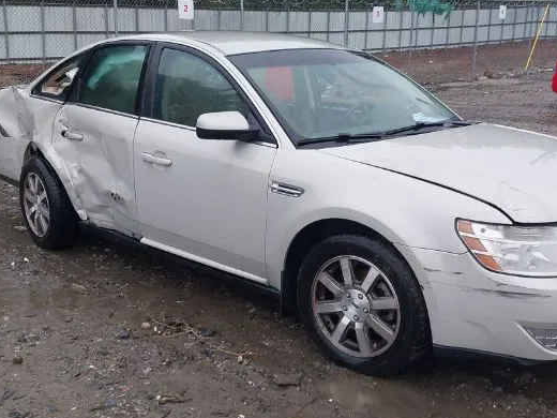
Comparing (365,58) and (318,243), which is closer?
(318,243)

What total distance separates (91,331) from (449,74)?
842 inches

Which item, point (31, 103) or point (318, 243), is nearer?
point (318, 243)

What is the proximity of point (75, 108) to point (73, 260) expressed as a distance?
112 cm

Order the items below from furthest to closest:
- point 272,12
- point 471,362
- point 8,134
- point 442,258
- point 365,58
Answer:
point 272,12 → point 8,134 → point 365,58 → point 471,362 → point 442,258

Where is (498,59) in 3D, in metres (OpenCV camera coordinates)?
(8.99, -6.11, 31.87)

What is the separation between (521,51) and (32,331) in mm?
34936

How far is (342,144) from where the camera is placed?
4.15m

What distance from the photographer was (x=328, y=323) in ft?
13.3

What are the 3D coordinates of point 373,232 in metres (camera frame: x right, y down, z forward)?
(0.45, 0.11, 3.75)

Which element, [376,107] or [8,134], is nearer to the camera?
[376,107]

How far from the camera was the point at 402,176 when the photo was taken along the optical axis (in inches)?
146

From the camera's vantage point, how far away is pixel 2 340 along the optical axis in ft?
14.5

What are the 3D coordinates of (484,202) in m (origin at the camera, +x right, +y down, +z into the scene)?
(0.91, -0.03, 3.47)

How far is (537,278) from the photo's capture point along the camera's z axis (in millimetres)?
3360

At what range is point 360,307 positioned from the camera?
3834mm

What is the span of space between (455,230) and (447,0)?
1095 inches

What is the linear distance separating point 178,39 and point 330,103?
1108 mm

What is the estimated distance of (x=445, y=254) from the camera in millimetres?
3468

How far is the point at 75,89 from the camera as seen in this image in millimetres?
5595

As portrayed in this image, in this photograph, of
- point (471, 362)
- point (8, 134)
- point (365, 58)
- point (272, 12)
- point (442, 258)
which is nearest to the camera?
point (442, 258)

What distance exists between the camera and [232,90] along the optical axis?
4.46 metres

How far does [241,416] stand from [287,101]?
177 cm
